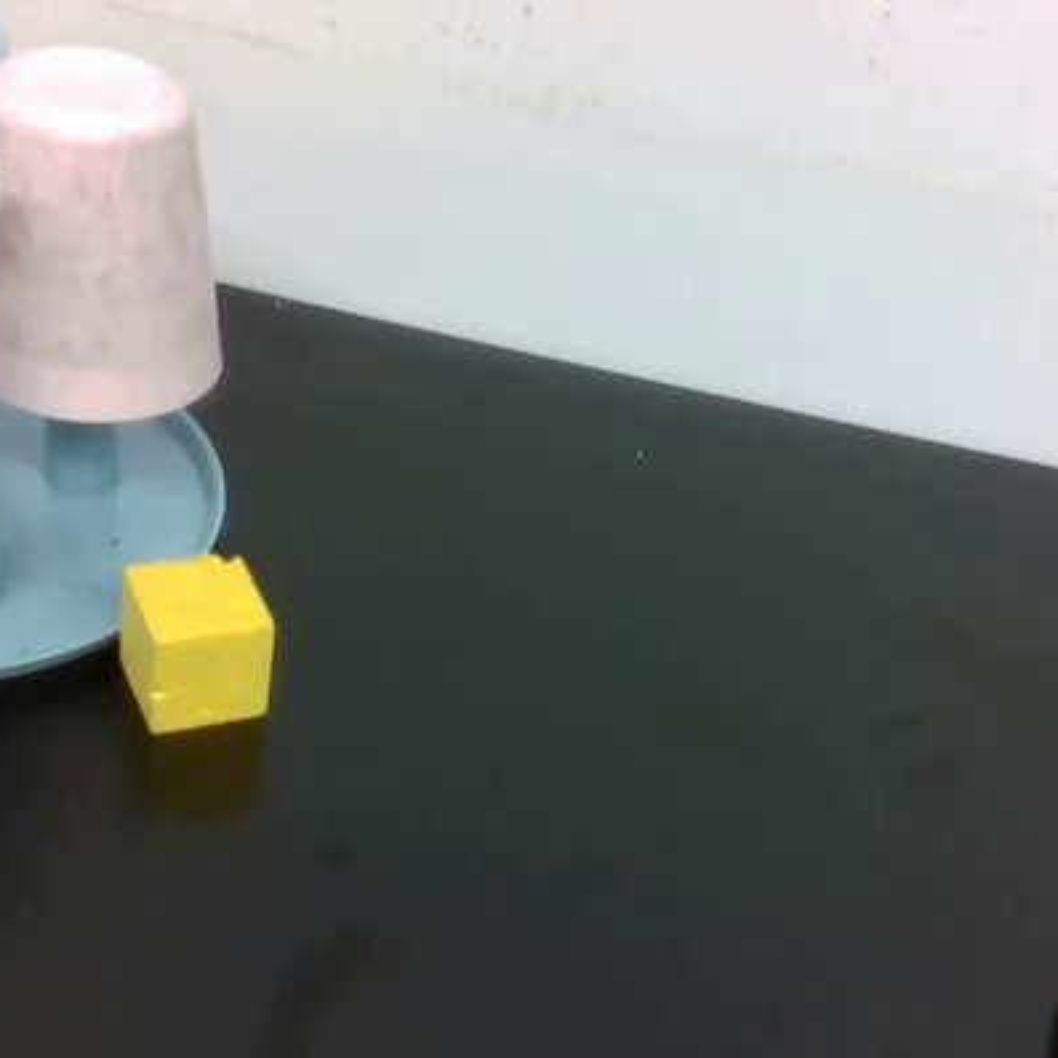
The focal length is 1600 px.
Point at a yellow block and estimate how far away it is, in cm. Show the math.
Location: (198, 640)
Endpoints: (185, 560), (210, 726)
Apparent size = sqrt((210 - 185)**2 + (726 - 560)**2) = 168 px
Actual size ~ 4.6 cm
Depth = focal length * actual size / apparent size = 1600 * 4.6 / 168 = 43.8 cm
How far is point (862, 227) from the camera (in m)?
0.60
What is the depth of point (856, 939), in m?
0.42
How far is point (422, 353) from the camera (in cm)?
59.9
